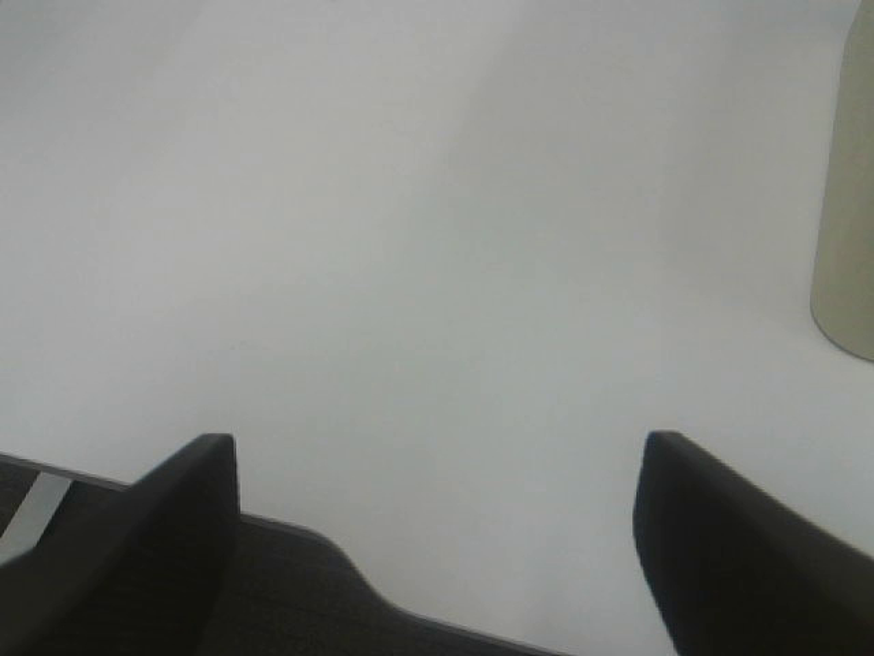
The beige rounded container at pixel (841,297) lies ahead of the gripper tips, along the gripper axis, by 23.1 centimeters.
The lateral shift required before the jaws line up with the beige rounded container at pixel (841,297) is 21.5 centimeters right.
